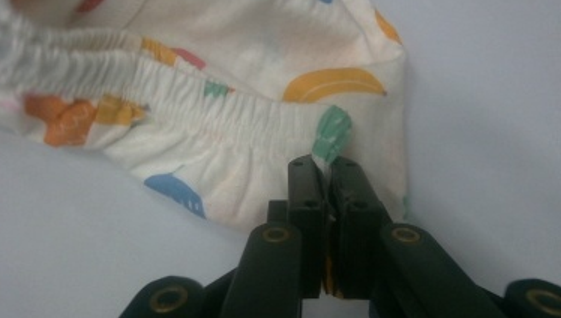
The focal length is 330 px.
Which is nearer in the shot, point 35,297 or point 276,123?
point 276,123

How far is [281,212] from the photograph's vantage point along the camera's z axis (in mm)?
81

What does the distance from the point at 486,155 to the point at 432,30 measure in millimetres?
58

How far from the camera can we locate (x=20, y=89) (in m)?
0.101

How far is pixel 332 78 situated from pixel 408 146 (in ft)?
0.152

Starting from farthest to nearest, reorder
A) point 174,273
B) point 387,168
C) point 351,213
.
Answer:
point 174,273
point 387,168
point 351,213

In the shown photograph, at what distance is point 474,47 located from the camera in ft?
0.440

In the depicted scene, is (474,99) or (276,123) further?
(474,99)

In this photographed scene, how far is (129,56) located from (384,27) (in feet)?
0.272

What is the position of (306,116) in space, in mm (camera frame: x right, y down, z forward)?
(8, -12, 93)

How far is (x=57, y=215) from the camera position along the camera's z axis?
0.129 meters

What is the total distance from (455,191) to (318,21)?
7.7cm

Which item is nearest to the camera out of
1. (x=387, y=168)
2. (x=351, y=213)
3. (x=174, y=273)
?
(x=351, y=213)

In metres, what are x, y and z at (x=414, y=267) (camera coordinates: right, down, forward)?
(0.024, 0.020, 0.058)

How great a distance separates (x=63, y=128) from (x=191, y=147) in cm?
4.2

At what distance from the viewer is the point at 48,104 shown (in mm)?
104

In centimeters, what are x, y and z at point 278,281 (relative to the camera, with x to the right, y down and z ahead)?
(0.0, 2.1, 5.6)

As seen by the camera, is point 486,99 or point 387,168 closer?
point 387,168

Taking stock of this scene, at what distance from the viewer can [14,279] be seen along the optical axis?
0.123m

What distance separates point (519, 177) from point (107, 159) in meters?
0.159

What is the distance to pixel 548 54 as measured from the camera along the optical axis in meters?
0.130

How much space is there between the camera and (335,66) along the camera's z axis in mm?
107

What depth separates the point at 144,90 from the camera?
10.5 centimetres
